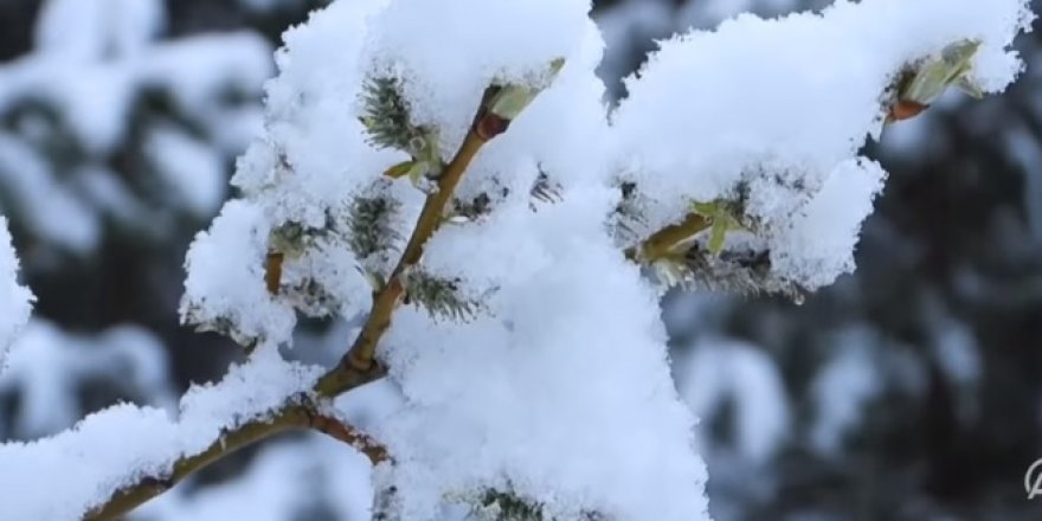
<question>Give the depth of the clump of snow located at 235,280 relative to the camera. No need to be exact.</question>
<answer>547 millimeters.</answer>
